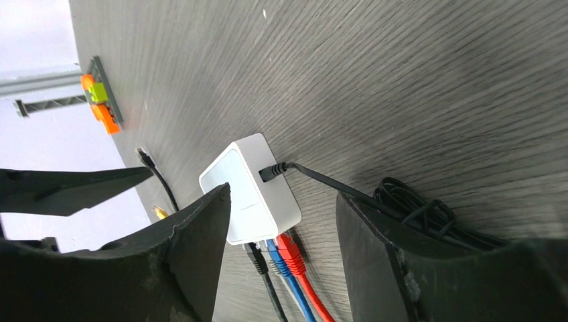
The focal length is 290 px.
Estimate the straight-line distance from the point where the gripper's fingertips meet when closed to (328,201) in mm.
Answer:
37

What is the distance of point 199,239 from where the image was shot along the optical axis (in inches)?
3.93

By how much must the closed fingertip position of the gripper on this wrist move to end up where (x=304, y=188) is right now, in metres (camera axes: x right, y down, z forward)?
(0.015, 0.000, 0.036)

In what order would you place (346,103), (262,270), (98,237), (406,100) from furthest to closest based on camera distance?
(98,237), (262,270), (346,103), (406,100)

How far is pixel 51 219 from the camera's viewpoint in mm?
698

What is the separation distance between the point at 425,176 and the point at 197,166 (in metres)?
0.258

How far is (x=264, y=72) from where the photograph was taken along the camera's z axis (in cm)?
17.6

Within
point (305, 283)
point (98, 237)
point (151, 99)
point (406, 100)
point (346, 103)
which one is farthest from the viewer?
point (98, 237)

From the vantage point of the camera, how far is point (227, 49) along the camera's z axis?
198 mm

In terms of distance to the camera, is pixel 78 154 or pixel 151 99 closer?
pixel 151 99

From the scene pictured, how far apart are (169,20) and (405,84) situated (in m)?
0.227

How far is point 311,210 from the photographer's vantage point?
0.618ft

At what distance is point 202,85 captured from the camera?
0.247 metres

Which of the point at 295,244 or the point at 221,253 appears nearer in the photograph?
the point at 221,253

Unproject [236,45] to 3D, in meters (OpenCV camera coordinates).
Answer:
(-0.033, -0.076, 0.189)

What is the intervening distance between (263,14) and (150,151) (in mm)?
393

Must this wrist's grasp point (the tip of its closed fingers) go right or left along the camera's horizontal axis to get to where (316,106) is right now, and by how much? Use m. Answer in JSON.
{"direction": "right", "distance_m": 0.019}

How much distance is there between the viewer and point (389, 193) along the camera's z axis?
0.415ft

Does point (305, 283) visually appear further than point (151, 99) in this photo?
No

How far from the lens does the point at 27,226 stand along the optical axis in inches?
26.50

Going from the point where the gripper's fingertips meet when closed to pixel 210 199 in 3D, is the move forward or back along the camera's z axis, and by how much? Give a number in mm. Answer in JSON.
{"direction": "back", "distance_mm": 28}

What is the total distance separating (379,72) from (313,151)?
0.062 meters

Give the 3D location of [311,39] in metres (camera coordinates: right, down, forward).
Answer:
(0.013, -0.059, 0.140)

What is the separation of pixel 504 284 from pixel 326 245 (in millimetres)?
157

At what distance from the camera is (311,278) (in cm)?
22.0

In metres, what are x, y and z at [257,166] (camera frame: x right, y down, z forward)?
(-0.019, 0.003, 0.191)

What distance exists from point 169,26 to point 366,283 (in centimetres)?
26.4
